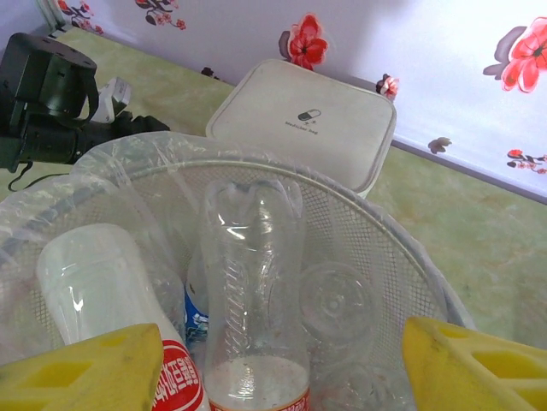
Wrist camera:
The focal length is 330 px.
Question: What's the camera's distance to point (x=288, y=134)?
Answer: Around 49.1 cm.

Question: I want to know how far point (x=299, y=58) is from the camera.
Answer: Around 59.2 cm.

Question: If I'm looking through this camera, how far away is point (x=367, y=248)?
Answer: Around 20.8 cm.

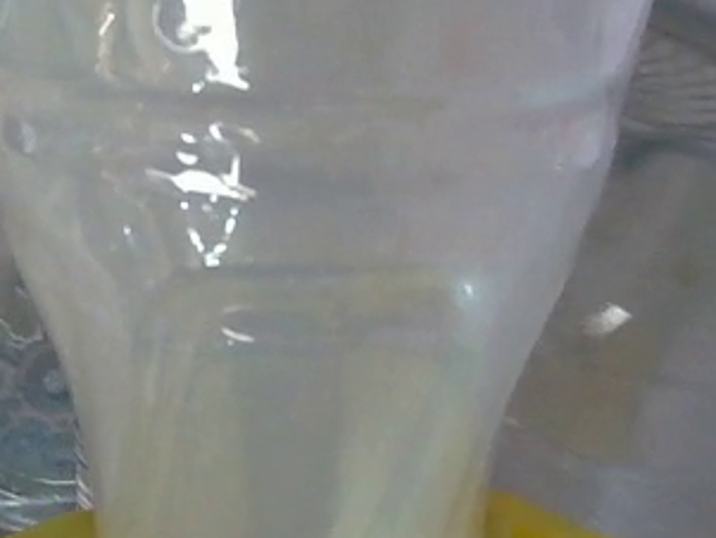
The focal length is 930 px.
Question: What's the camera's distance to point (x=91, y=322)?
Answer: Around 7.0 cm.

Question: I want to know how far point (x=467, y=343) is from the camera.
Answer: Around 7.2 cm.

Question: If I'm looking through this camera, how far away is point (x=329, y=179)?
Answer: Around 6.7 cm.

